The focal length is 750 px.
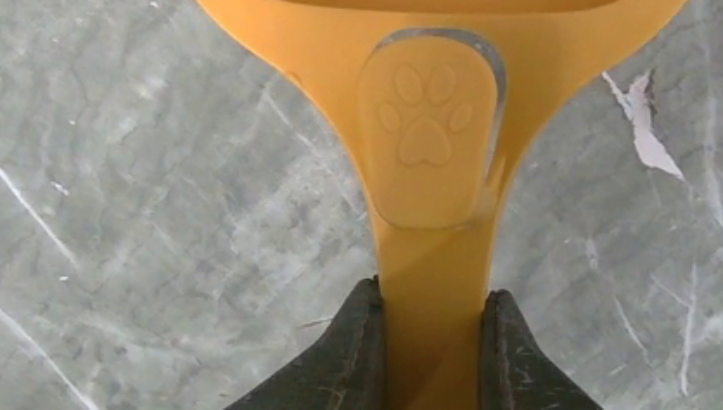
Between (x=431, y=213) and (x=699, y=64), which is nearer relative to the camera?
(x=431, y=213)

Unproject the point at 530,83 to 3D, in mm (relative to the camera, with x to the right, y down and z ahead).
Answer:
(28, -20, 122)

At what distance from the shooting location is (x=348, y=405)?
88mm

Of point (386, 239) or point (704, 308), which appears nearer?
point (386, 239)

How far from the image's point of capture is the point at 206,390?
0.24m

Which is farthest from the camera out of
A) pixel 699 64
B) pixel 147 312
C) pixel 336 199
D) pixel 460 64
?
pixel 147 312

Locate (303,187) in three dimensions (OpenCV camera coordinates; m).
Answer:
(-0.014, -0.004, 0.199)

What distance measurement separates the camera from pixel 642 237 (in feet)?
0.65

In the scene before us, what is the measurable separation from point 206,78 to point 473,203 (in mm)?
92

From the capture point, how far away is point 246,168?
0.646ft

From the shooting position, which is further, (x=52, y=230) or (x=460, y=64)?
(x=52, y=230)

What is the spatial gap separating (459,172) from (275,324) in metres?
0.12

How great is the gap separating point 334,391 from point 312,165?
0.352 ft

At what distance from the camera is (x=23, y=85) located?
0.19 metres

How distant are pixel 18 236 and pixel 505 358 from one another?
0.16 m

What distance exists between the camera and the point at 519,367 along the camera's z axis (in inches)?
3.87

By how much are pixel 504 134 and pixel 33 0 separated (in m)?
0.12

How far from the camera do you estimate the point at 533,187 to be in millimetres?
193

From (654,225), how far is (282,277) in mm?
104

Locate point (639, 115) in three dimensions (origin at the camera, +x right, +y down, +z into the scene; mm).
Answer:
(70, -23, 180)

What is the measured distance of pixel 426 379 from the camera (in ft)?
0.42

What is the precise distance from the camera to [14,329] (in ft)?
0.76

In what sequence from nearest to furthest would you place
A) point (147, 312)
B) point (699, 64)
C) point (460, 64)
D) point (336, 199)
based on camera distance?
1. point (460, 64)
2. point (699, 64)
3. point (336, 199)
4. point (147, 312)
